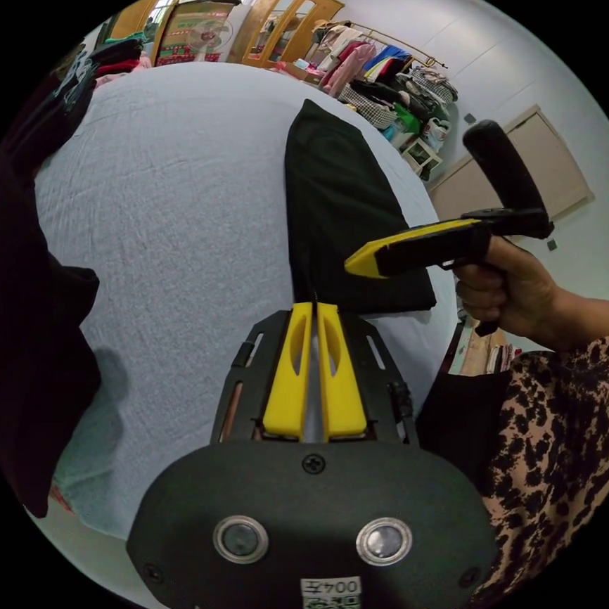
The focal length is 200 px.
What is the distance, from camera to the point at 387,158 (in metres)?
0.508

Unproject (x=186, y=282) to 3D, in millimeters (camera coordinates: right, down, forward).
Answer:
(-115, -22, 174)

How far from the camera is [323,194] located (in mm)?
287

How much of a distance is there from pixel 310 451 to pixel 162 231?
0.235 metres

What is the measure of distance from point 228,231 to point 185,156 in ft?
0.527

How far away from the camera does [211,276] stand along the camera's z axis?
0.610ft

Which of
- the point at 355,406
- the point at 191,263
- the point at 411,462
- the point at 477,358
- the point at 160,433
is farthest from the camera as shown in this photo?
the point at 477,358

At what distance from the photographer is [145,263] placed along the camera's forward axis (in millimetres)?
160

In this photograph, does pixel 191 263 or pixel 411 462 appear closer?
pixel 411 462

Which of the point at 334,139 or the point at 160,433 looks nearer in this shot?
the point at 160,433

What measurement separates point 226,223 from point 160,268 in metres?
0.089

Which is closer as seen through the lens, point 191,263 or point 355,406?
point 355,406

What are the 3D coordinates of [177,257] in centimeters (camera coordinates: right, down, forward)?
(-12.9, -4.9, 17.6)

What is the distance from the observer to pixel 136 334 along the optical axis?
0.140 m

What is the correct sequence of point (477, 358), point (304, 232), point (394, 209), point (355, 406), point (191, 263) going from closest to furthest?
point (355, 406), point (191, 263), point (304, 232), point (394, 209), point (477, 358)

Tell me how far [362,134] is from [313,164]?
40.6 centimetres

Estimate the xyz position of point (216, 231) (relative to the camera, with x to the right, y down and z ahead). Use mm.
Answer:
(-99, -82, 202)

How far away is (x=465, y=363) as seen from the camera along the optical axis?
1.134 m

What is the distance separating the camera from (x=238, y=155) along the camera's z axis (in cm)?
25.3

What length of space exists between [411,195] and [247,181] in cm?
47.9

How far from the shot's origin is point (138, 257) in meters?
0.158

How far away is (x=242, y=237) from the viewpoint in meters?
0.215

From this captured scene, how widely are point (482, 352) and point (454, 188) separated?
1786mm
